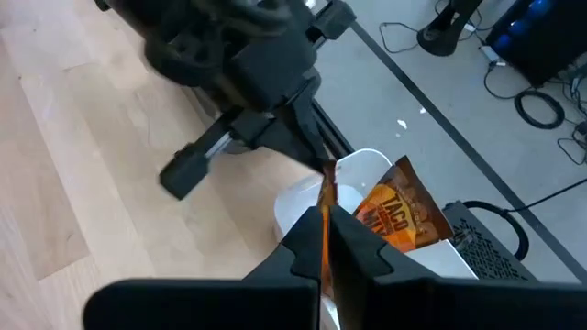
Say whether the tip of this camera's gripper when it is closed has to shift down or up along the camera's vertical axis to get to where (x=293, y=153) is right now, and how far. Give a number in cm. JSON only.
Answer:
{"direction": "up", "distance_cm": 2.9}

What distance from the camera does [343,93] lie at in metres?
1.573

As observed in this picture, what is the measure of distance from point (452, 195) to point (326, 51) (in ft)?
3.349

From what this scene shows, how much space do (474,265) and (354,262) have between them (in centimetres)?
73.7

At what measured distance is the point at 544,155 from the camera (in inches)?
63.75

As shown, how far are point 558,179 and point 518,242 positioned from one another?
782 millimetres

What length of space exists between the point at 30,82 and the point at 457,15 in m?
2.088

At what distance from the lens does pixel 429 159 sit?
1.472m

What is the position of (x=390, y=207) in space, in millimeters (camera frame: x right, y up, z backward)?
(96, -41, -297)

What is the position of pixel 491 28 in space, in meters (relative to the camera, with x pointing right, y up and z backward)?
(1.386, 0.977, -2.068)

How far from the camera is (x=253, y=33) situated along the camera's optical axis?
14.4 cm

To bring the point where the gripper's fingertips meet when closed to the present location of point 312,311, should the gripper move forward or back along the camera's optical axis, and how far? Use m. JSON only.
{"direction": "back", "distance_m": 0.073}

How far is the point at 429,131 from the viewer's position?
1554 mm

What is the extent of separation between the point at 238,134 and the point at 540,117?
2176mm

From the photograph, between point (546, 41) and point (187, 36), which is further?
point (546, 41)

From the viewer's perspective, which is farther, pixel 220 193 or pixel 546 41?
pixel 546 41

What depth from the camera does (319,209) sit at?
10.1 centimetres

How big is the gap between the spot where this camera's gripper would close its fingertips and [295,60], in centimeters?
9.1

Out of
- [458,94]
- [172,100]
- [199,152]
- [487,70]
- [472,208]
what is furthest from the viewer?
[487,70]

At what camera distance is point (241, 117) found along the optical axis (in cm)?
20.1

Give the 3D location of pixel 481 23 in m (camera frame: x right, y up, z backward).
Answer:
(1.340, 1.030, -2.098)

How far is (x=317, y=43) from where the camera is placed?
0.211 m

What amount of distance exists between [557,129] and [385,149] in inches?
45.16

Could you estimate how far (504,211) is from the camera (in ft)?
3.457

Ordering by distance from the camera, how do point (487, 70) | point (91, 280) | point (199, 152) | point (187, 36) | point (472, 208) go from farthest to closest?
point (487, 70), point (472, 208), point (91, 280), point (199, 152), point (187, 36)

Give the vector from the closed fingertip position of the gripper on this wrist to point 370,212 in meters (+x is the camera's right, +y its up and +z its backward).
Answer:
(0.070, -0.030, -0.207)

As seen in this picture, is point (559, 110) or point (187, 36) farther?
point (559, 110)
